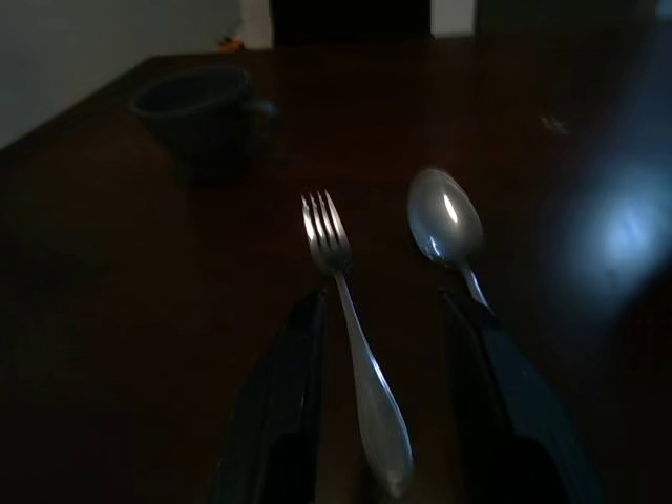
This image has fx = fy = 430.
Distance, the fork near (355, 347) to point (626, 249)? (Unit: mm) No need to be exact.
Best guess: 152 mm.
Distance, point (651, 488) to point (631, 206)? (Unit: mm) No need to be exact.
Best guess: 162 mm.
Distance, point (355, 292) to point (295, 242)? (Unit: mm) No need to be exact.
Best guess: 59 mm.
Distance, point (251, 98) to point (212, 180)? (Unit: mm) No need to be exact.
Best guess: 69 mm.
Tell me if the fork near (355, 347) is nearer to the camera than 240 mm. Yes or no?
Yes.
